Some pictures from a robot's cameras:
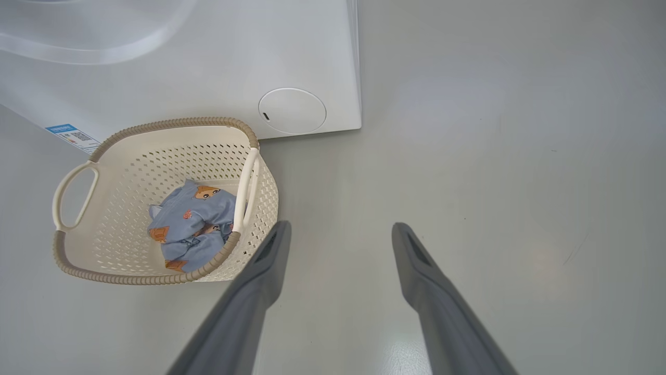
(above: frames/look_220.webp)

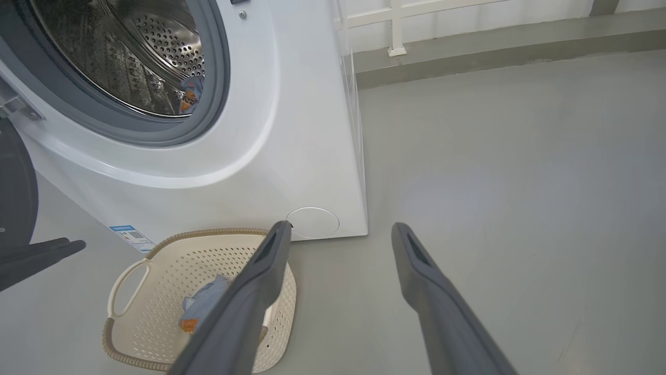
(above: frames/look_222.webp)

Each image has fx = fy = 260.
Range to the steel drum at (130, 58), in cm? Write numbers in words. fifty-eight centimetres
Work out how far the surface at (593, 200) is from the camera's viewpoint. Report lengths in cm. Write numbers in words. forty-nine centimetres
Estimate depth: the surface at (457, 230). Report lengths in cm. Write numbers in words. fifty-two centimetres
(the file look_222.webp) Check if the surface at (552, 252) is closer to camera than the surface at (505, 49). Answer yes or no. yes
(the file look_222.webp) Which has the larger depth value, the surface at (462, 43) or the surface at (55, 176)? the surface at (462, 43)
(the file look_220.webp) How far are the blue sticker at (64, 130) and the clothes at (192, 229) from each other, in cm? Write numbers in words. thirty-three centimetres
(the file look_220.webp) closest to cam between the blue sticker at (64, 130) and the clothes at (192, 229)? the clothes
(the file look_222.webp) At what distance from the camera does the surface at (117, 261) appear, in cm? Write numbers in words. sixty-four centimetres
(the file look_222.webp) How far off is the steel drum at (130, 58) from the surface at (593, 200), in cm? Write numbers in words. one hundred five centimetres
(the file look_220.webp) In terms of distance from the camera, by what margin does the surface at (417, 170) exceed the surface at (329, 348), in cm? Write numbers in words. eight centimetres
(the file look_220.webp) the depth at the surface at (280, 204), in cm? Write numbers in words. forty-four centimetres
